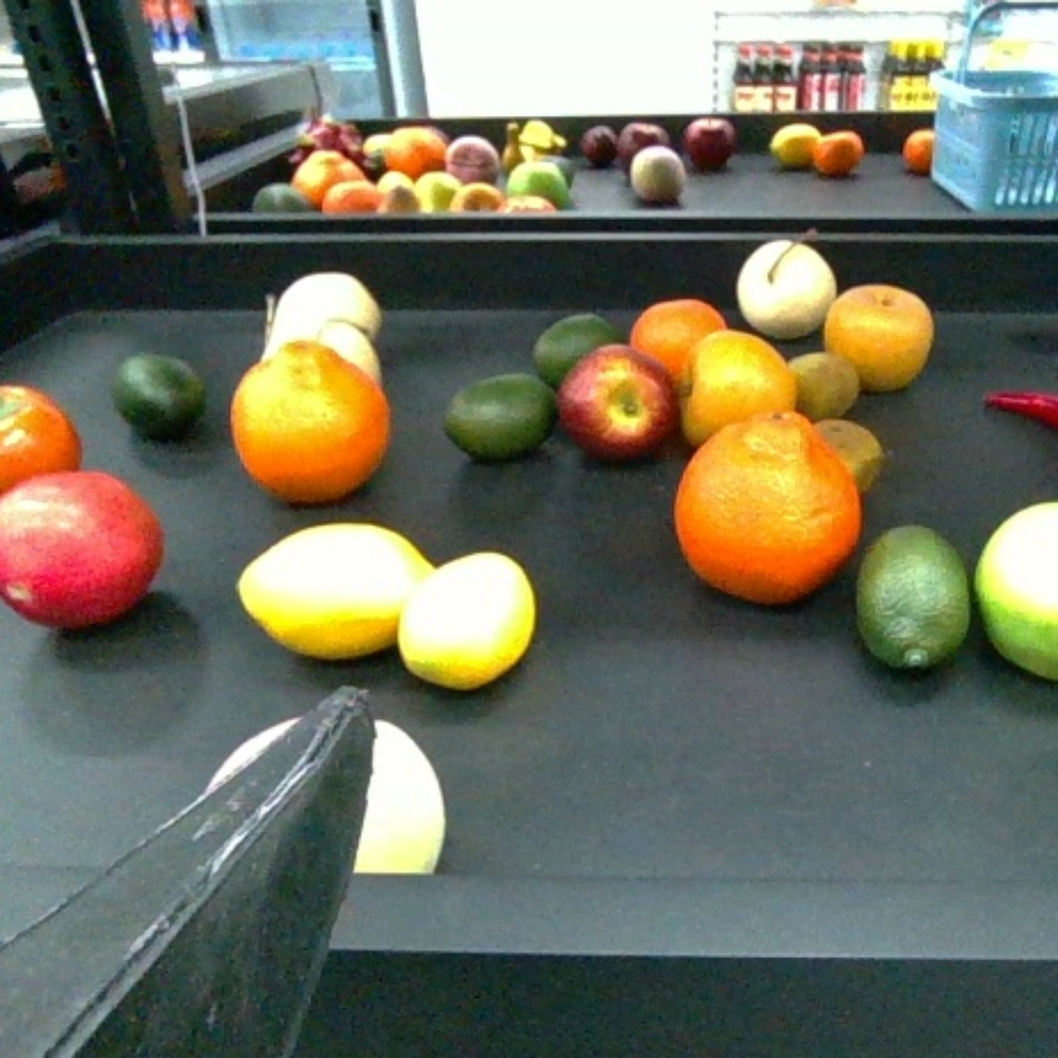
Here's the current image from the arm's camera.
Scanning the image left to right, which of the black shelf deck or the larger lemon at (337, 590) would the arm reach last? The black shelf deck
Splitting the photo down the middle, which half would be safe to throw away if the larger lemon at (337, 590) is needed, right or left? Right
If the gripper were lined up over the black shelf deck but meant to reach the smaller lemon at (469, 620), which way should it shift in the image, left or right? Left
